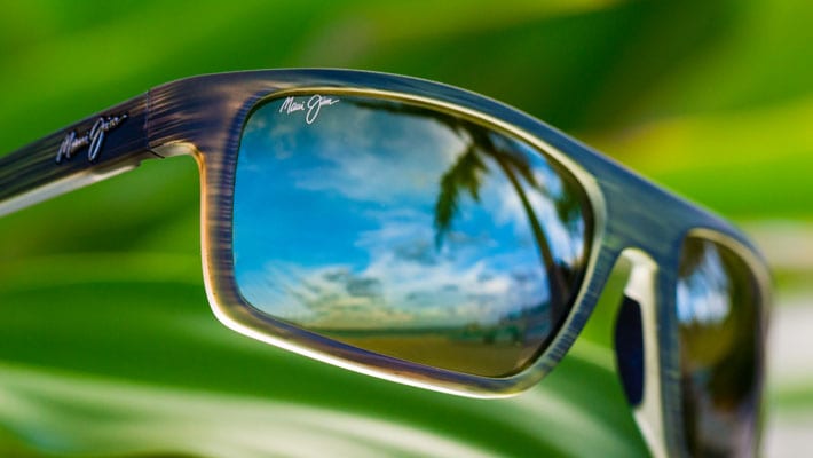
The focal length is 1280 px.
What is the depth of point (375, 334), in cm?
19.2
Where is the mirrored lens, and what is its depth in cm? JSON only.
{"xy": [405, 233], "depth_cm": 19.5}
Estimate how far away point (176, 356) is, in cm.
21.7
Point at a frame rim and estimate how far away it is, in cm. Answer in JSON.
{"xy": [372, 360], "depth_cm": 18.9}
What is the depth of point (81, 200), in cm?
24.9
